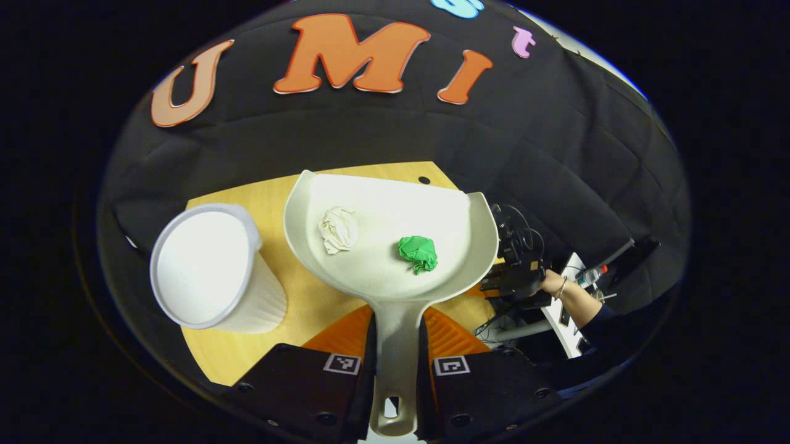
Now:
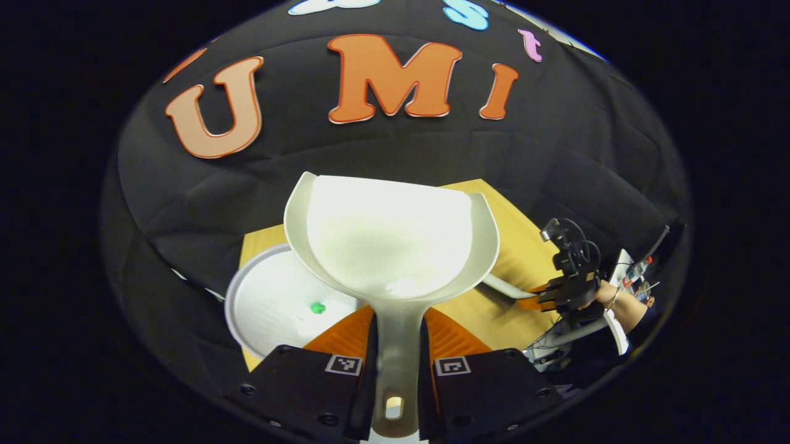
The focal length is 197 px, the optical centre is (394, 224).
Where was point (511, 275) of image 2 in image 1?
hidden
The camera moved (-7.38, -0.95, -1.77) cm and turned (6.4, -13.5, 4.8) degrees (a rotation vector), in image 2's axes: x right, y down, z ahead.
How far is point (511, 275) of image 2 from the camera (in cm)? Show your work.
Match in image 1: hidden, so can't triangulate
Depth ≈ 48.2 cm
